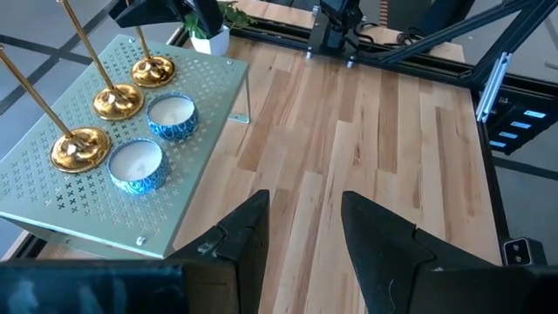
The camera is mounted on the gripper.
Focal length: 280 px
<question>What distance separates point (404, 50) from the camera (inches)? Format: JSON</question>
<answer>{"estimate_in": 27.0}</answer>
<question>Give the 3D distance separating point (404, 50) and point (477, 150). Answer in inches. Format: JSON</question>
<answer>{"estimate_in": 11.4}</answer>
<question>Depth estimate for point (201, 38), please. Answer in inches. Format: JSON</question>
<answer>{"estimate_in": 23.9}</answer>
